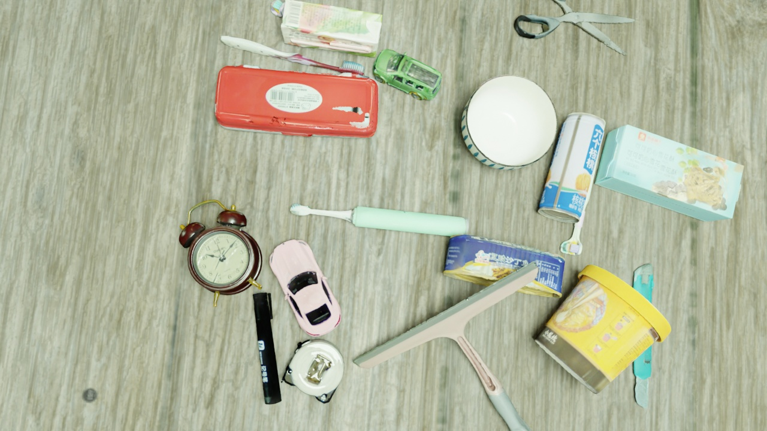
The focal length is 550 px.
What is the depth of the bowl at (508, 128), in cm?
69.6
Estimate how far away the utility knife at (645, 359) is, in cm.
71.4
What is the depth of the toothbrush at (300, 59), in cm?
70.2
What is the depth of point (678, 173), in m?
0.69
